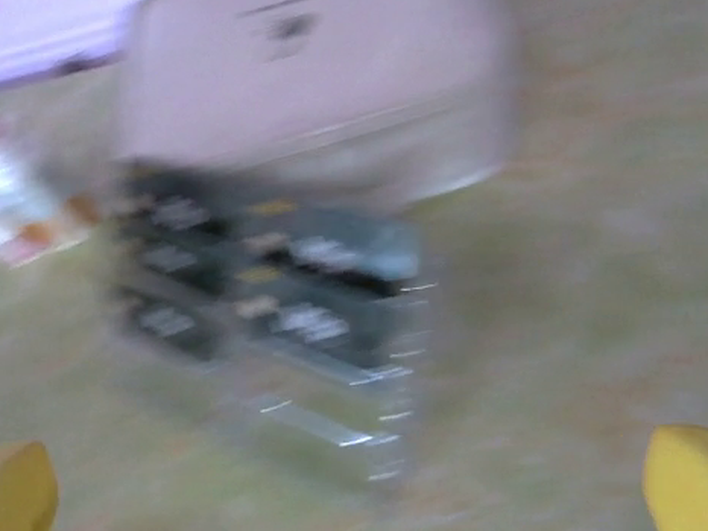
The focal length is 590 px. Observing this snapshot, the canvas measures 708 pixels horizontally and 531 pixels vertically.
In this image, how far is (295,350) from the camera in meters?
0.303

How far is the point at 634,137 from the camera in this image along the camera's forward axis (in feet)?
1.271

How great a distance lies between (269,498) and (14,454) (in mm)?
260

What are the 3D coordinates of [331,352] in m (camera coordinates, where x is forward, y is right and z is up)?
(0.290, -0.011, -0.042)

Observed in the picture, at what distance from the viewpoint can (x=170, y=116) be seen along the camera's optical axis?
0.369m

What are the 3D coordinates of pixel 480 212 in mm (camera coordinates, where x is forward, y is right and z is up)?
(387, 82, 35)

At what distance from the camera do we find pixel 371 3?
1.245 feet

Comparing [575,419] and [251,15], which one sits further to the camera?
[251,15]

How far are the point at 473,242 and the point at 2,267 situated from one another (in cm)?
37.3

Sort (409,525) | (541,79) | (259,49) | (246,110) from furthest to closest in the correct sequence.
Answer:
1. (541,79)
2. (259,49)
3. (246,110)
4. (409,525)

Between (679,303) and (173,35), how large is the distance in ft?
1.221

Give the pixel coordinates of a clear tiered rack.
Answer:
[347,382]

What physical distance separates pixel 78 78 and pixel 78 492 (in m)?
0.419

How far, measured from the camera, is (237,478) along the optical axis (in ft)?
1.101

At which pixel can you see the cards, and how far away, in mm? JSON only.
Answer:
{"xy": [271, 276], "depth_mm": 295}

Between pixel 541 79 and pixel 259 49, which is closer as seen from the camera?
pixel 259 49

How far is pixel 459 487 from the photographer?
0.306 m

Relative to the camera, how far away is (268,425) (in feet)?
1.141

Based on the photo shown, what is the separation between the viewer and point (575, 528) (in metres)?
0.285
